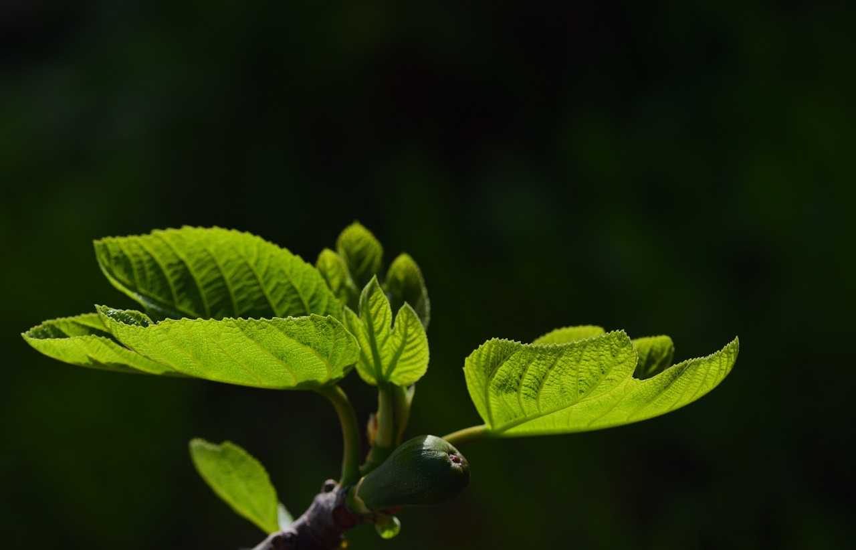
- the green leaf seen at (580,385) camera distance: 303 mm
- the unripe fig fruit seen at (416,476) longest visible dimension: 26 mm
- the fig stem seen at (346,433) width (real): 4 mm
- the unripe fig fruit seen at (416,476) width: 15 mm
